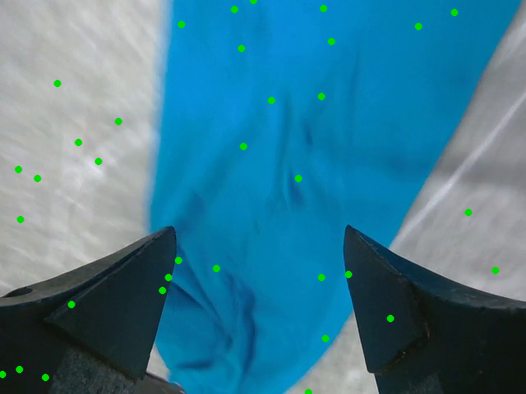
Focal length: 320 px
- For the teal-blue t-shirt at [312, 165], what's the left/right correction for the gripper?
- 1.4 in right
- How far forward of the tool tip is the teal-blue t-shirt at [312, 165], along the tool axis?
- around 3.2 in
